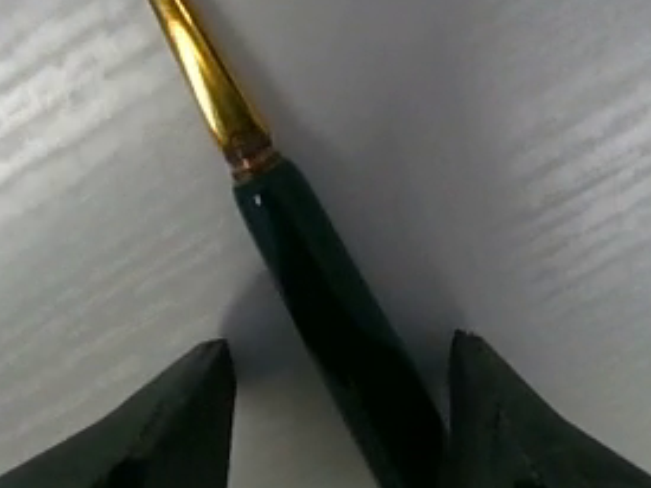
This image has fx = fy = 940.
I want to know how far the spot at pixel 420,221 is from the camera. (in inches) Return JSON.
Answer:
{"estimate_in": 5.6}
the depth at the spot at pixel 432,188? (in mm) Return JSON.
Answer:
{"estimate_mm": 141}
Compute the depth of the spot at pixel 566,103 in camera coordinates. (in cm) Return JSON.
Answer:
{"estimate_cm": 13.6}
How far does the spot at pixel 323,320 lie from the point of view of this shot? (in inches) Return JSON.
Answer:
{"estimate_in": 5.5}
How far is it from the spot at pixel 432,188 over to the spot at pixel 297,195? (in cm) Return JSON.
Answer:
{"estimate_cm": 2.1}
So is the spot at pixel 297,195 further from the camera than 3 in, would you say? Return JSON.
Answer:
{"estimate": true}
